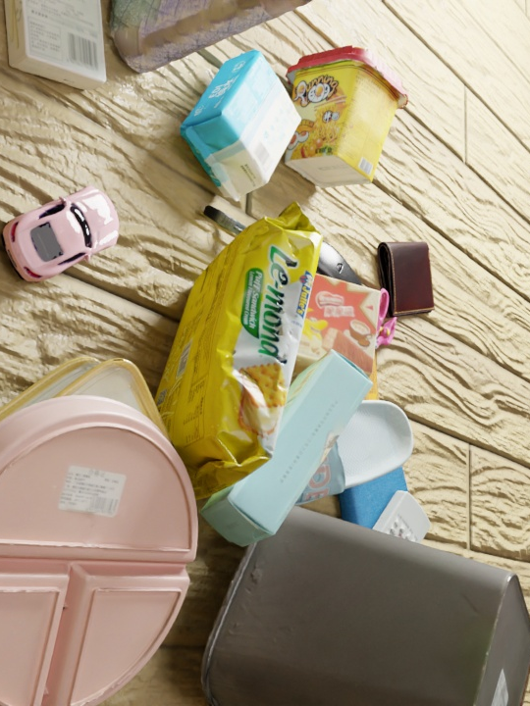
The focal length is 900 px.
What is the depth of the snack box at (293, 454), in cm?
77.3
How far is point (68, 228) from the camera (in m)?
0.701
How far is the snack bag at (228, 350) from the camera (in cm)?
76.1
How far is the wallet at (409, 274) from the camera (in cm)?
116.0
